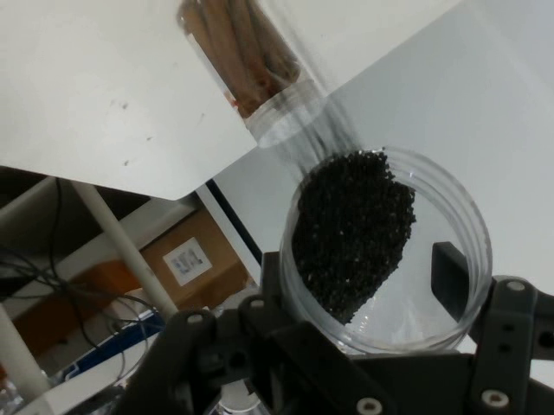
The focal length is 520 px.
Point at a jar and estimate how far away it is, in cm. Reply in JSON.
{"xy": [258, 73], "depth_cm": 38.2}
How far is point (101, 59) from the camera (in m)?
0.397
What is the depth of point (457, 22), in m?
1.036
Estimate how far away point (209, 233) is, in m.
1.404
